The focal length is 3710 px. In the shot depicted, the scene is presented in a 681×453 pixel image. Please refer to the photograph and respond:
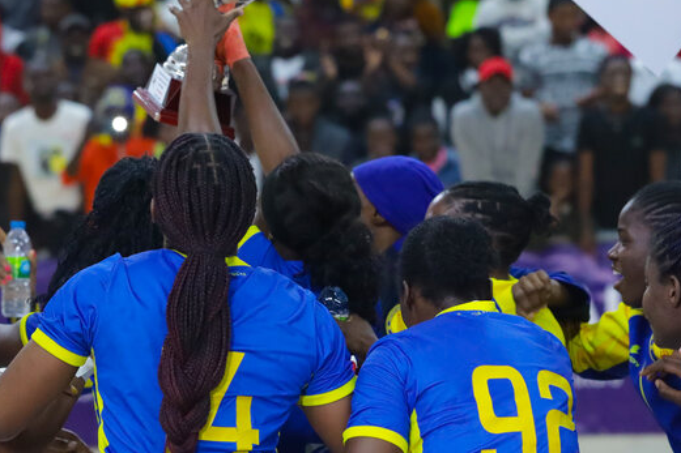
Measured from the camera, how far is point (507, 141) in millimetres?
23611

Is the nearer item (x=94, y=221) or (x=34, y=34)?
(x=94, y=221)

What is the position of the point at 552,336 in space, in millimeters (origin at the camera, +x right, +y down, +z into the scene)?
(481, 249, 8418)

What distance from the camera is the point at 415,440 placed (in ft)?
26.3

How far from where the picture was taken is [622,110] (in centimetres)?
2345

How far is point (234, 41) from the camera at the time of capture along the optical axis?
10.6 metres

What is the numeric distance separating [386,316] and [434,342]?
2.46 m

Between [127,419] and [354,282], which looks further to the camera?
[354,282]

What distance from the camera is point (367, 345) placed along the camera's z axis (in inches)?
374

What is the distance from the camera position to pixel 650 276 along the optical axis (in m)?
8.72

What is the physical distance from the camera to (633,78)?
24765mm

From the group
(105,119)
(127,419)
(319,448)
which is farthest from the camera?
(105,119)

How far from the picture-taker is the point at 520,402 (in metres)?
7.99

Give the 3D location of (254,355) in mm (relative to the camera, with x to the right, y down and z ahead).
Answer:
(-183, 274, 7864)

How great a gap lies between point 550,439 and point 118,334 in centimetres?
98

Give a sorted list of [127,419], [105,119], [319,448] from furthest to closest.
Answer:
[105,119], [319,448], [127,419]

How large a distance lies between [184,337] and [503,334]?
32.8 inches

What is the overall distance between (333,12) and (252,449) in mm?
19664

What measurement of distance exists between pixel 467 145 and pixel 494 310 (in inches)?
604

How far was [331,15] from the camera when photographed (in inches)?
1077

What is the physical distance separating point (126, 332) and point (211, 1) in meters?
2.09

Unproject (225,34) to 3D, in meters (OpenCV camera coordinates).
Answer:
(-0.32, -0.53, 10.25)

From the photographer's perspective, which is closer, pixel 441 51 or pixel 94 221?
pixel 94 221
